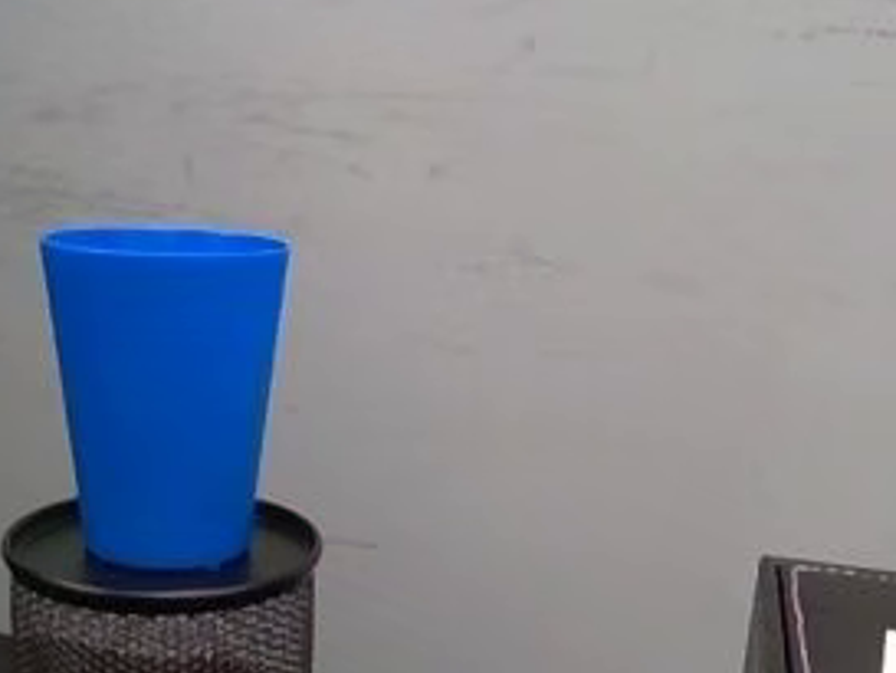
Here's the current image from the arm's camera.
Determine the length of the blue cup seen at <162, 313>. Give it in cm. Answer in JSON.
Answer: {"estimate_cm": 9.3}
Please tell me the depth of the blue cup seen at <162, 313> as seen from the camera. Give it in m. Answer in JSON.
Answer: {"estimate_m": 0.301}
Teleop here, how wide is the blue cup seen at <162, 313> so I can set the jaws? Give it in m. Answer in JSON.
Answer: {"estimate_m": 0.050}
